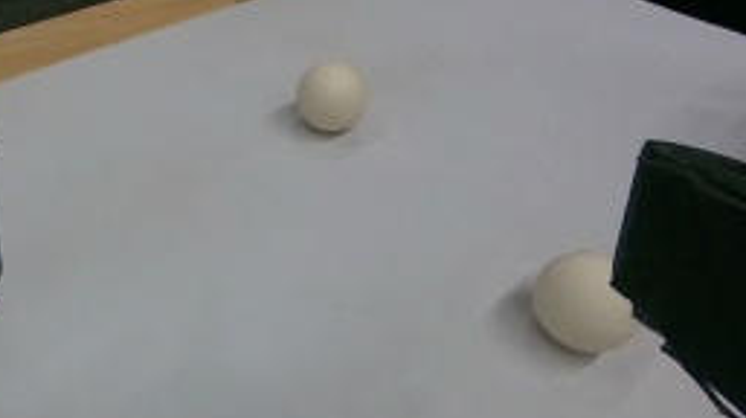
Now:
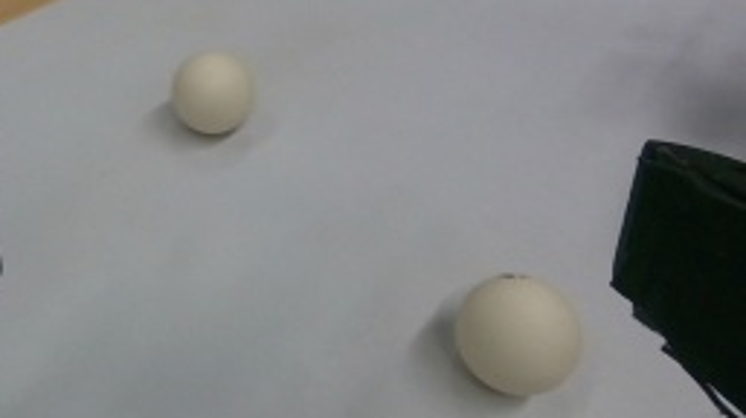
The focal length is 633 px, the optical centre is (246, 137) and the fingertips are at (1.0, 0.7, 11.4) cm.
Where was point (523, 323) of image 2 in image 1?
[593, 289]
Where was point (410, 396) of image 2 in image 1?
[492, 345]
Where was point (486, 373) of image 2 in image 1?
[560, 332]
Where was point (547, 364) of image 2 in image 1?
[614, 324]
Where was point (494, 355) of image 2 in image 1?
[568, 317]
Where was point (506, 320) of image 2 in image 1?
[579, 286]
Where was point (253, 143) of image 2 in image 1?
[365, 141]
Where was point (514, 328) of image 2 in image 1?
[585, 293]
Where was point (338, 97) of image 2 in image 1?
[437, 114]
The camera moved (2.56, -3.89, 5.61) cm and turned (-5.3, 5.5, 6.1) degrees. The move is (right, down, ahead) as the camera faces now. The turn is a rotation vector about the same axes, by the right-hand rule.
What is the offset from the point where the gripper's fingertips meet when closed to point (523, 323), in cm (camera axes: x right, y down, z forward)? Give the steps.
In image 1: (593, 289)
Lens distortion: small
Without the rotation = (593, 289) rotated by (5.3, -5.5, -6.1) degrees = (523, 191)
Parallax in y = 191 − 323 = -132 px
Pixels from centre = 191 − 137 = 54 px
Depth = (focal length × move down − pixels from centre × move ahead) / parallax = (633 × (-3.89) − 54 × 5.61) / (-132) = (-2462.37 − 302.94) / (-132) = -2765.31 / (-132) = 20.9 cm
Right of the camera = (x − centre x) × depth / focal length = (523 − 246) × 20.9 / 633 = 9.1 cm
Down from the camera = (y − centre y) × depth / focal length = (323 − 137) × 20.9 / 633 = 6.1 cm
Offset = (right, down, depth) − fingertips = (9.1, 6.1, 20.9) − (1.0, 0.7, 11.4) = (8.1, 5.4, 9.5) cm
Is that point where the fingertips would close? no
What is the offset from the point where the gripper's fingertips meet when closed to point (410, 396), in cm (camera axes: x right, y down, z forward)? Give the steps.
In image 1: (492, 345)
Lens distortion: small
Without the rotation = (492, 345) rotated by (5.3, -5.5, -6.1) degrees = (436, 254)
Parallax in y = 254 − 396 = -142 px
Pixels from centre = 254 − 137 = 117 px
Depth = (focal length × move down − pixels from centre × move ahead) / parallax = (633 × (-3.89) − 117 × 5.61) / (-142) = (-2462.37 − 656.37) / (-142) = -3118.74 / (-142) = 22.0 cm
Right of the camera = (x − centre x) × depth / focal length = (410 − 246) × 22.0 / 633 = 5.7 cm
Down from the camera = (y − centre y) × depth / focal length = (396 − 137) × 22.0 / 633 = 9.0 cm
Offset = (right, down, depth) − fingertips = (5.7, 9.0, 22.0) − (1.0, 0.7, 11.4) = (4.7, 8.3, 10.6) cm
Is that point where the fingertips would close? no
